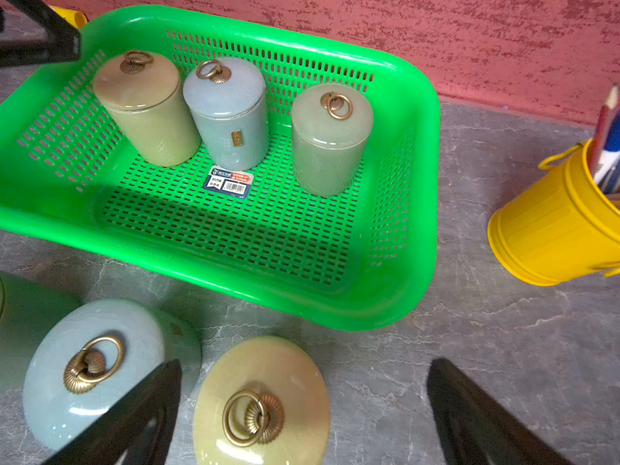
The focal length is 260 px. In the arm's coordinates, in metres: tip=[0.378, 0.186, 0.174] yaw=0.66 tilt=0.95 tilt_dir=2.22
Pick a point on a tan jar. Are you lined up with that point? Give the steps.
Tan jar: pixel (295, 386)
Going straight down, the gripper lands at: (299, 376)
Gap right in the picture ≈ -0.002 m
Gap up in the picture ≈ -0.005 m
Picture right, in the arm's axes = (cos(yaw), sin(yaw)) = (cos(0.66), sin(0.66)) = (0.790, 0.613)
Picture up, in the arm's axes = (-sin(yaw), cos(yaw)) = (-0.613, 0.790)
Move = gap right * picture right + gap up * picture up = -0.002 * (0.790, 0.613) + (-0.005) * (-0.613, 0.790) = (0.001, -0.005) m
Goal = tip + move = (0.378, 0.186) + (0.001, -0.005) = (0.379, 0.181) m
Distance to move = sqrt(0.001^2 + (-0.005)^2) = 0.005 m
Lined up (within 0.02 m)? 0.005 < 0.02, so yes
